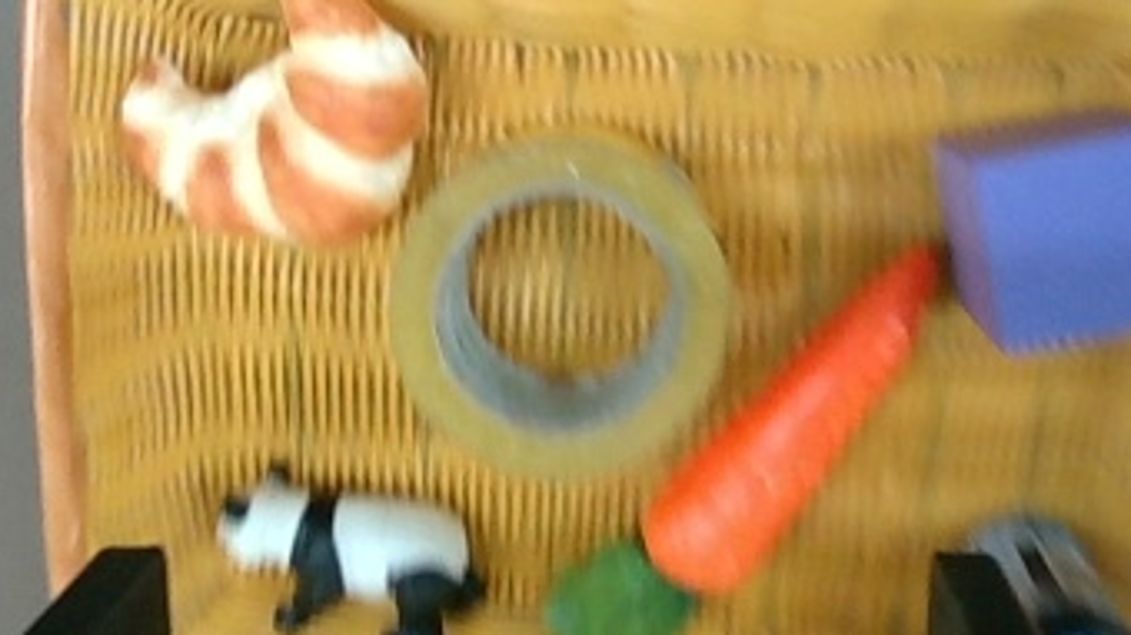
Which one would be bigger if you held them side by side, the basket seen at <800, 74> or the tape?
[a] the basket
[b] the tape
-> [a]
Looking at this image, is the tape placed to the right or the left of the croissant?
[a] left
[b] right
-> [b]
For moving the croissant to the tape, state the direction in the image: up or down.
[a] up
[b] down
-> [b]
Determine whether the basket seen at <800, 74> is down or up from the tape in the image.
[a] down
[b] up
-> [b]
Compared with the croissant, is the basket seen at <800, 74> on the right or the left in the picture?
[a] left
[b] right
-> [b]
